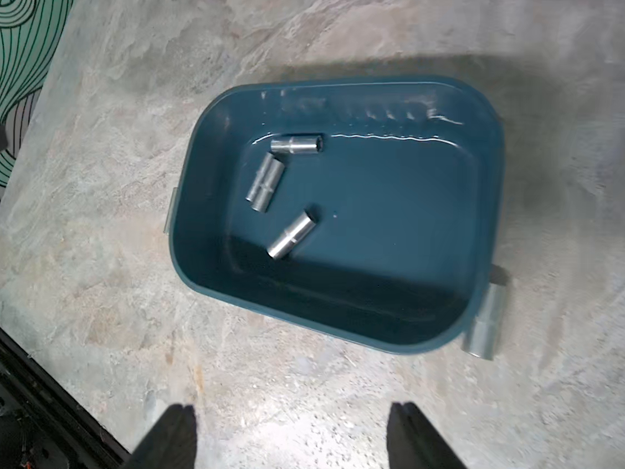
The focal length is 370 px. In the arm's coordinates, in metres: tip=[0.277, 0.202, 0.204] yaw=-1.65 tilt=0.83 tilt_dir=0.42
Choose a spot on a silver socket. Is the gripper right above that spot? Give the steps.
Silver socket: at (296, 232)
Where the gripper would land: (415, 351)
Offset right in the image ≈ -0.086 m
Offset up in the image ≈ 0.085 m
Image right, in the arm's axes = (cos(yaw), sin(yaw)) = (cos(-1.65), sin(-1.65)) = (-0.079, -0.997)
Image up, in the arm's axes = (-sin(yaw), cos(yaw)) = (0.997, -0.079)
Move = offset right × image right + offset up × image up = -0.086 × (-0.079, -0.997) + 0.085 × (0.997, -0.079) = (0.092, 0.079) m
Goal = tip + move = (0.277, 0.202) + (0.092, 0.079) = (0.369, 0.281) m
Distance to move = √(0.092² + 0.079²) = 0.121 m
Lined up (within 0.02 m)? 0.121 ≥ 0.02, so no
